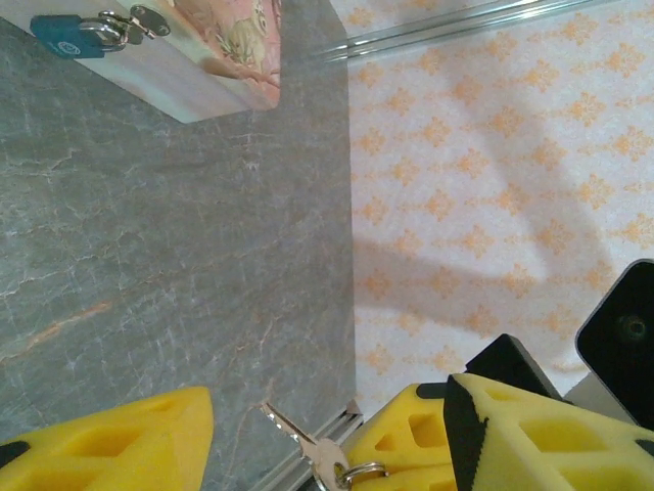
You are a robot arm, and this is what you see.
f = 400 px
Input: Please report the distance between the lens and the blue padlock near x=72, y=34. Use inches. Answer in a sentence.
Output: The camera is separated from the blue padlock near x=72, y=34 by 8.3in.
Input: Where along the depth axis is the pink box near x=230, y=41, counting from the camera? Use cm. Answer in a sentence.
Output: The pink box near x=230, y=41 has a depth from the camera of 25.1cm.
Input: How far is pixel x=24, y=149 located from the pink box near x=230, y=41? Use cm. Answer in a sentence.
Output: The vector from pixel x=24, y=149 to the pink box near x=230, y=41 has a length of 13.4cm.
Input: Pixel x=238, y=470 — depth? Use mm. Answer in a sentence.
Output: From the viewpoint of this photo, pixel x=238, y=470 is 380mm away.
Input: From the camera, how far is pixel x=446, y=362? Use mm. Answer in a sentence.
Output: Measured from the camera, pixel x=446, y=362 is 712mm away.
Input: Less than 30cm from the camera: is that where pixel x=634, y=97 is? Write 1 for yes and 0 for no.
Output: 0
